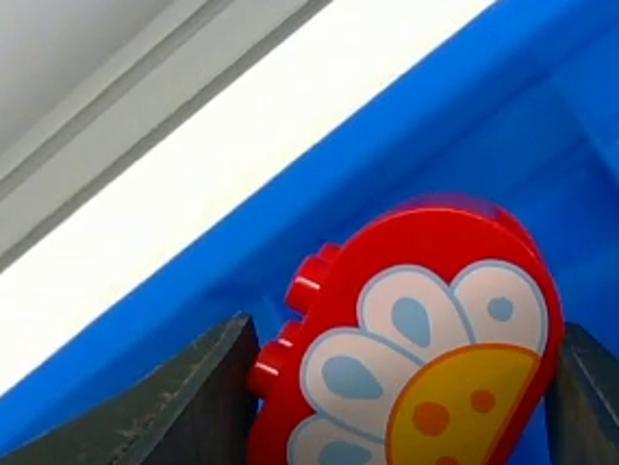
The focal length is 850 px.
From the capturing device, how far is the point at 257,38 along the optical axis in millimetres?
300

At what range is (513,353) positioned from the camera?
0.126 m

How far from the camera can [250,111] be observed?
0.285 metres

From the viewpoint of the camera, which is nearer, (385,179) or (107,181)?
(385,179)

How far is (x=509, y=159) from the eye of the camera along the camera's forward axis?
0.193 meters

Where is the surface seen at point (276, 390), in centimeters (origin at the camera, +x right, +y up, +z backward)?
(-0.5, -2.4, -13.4)

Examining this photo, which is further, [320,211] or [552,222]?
[552,222]

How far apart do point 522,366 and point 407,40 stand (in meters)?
0.154

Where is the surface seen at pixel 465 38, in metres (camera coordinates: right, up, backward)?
(0.029, 0.036, -0.156)

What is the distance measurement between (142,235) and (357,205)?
142 millimetres

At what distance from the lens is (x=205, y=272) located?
181 mm

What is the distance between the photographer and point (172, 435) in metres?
0.102

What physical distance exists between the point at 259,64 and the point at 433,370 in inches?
7.05

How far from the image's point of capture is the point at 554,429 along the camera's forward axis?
131 mm

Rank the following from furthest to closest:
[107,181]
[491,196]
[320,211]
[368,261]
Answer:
[107,181], [491,196], [320,211], [368,261]

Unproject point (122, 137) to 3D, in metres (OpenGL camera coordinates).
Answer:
(-0.067, 0.035, -0.325)

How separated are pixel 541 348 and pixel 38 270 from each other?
0.799 ft

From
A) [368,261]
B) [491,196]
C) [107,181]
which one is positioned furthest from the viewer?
[107,181]

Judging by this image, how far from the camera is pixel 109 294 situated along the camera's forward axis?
30.8 cm

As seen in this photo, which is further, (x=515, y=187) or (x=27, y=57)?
(x=27, y=57)

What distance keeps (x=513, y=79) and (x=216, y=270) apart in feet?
0.236

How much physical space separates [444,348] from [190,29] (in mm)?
219

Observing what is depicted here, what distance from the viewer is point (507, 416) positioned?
0.127m
